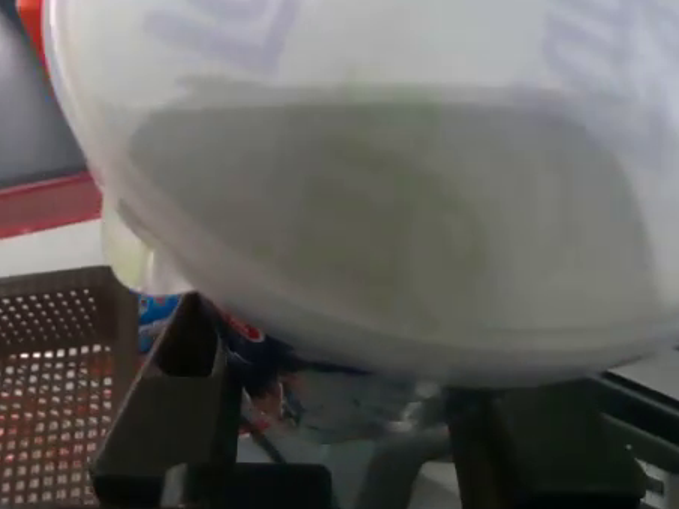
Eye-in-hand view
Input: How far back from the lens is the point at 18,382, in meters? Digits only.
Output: 0.391
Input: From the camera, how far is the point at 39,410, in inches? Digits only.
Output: 15.2
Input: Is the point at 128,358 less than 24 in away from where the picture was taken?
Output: Yes
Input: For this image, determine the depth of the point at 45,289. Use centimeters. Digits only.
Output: 36.9
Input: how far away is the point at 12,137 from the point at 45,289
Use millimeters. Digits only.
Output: 132
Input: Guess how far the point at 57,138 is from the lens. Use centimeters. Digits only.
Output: 39.5
